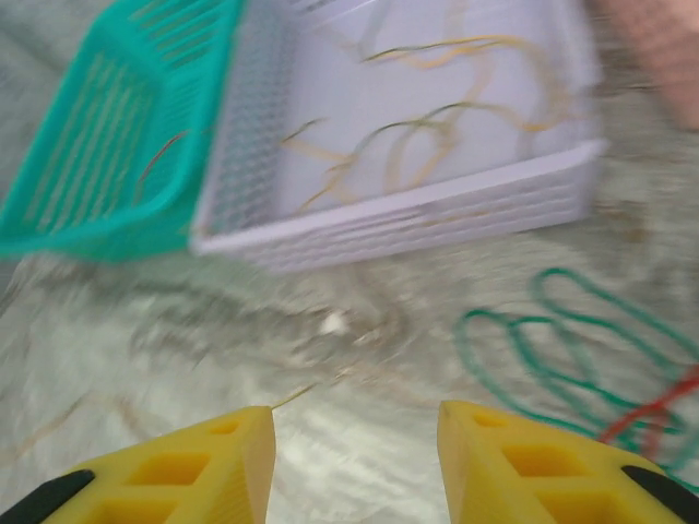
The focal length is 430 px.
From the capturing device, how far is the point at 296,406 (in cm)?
29.9

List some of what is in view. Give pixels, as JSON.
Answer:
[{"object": "green cable", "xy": [568, 344]}]

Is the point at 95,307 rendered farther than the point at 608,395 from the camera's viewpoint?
Yes

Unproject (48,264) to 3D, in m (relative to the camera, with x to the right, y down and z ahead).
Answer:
(-0.392, 0.003, 0.547)

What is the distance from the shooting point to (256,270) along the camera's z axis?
371 mm

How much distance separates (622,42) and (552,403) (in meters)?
0.256

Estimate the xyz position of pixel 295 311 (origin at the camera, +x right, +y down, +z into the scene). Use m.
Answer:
(-0.043, 0.038, 0.333)

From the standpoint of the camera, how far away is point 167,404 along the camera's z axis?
0.354m

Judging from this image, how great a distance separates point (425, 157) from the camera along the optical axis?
0.332m

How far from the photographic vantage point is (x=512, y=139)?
303mm

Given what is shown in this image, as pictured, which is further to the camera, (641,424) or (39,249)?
(39,249)

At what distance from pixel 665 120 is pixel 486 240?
130 millimetres

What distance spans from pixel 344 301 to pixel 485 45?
242mm

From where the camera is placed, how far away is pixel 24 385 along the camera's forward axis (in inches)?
18.14

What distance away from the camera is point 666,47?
0.264 metres

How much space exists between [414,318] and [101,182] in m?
0.410

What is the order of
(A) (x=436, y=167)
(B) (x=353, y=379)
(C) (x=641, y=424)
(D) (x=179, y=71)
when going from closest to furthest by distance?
(C) (x=641, y=424)
(B) (x=353, y=379)
(A) (x=436, y=167)
(D) (x=179, y=71)

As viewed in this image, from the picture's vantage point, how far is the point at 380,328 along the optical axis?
294mm
